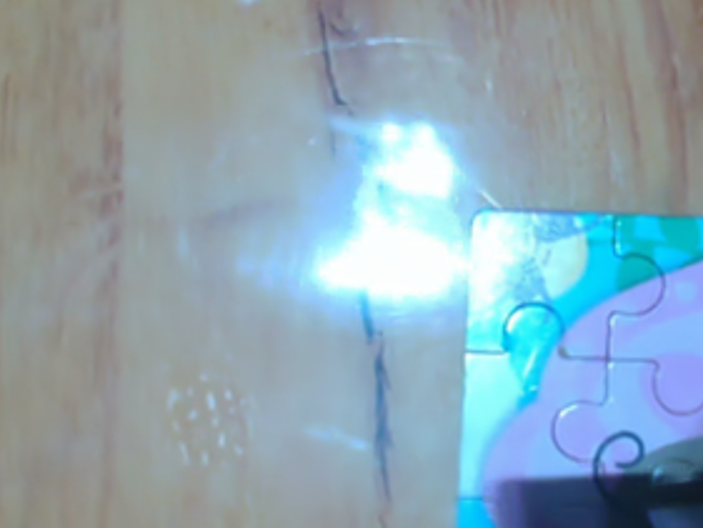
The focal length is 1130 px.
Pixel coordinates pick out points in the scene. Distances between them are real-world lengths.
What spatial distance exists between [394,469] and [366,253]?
1.82 inches

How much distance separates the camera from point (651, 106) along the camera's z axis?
0.23 metres

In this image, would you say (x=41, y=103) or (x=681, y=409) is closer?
(x=681, y=409)

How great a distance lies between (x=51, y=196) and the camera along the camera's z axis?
0.25 meters

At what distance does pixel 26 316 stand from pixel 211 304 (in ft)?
0.13

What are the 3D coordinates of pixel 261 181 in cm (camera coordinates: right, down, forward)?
(-1.9, -1.7, 24.4)

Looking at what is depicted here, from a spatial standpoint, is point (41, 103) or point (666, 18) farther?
point (41, 103)

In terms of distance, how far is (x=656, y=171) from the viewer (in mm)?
227

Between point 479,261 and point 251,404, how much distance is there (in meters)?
0.06

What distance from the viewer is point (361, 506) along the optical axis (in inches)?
9.55

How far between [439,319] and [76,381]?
3.14 inches

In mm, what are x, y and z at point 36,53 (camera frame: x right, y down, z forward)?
(-66, -45, 253)

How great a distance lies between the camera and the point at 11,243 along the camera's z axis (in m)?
0.26

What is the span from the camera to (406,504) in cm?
24.1

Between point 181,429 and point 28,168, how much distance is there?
0.06m

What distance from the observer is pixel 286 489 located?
246mm

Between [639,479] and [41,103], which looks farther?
[41,103]

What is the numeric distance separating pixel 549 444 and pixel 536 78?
0.08 metres

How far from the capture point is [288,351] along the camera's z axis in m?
0.24

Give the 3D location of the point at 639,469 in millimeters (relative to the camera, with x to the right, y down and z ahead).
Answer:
(59, 42, 228)

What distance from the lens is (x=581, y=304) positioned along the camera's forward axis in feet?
0.75
